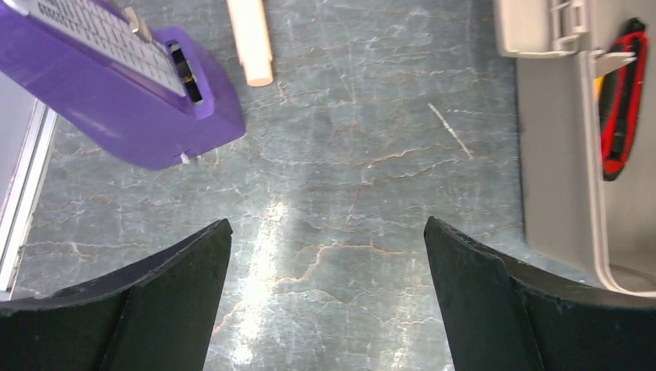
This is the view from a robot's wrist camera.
forward distance from the fingertips along the tool axis to the beige rod: 221 mm
the beige rod side-to-side offset from the fingertips: left by 73 mm
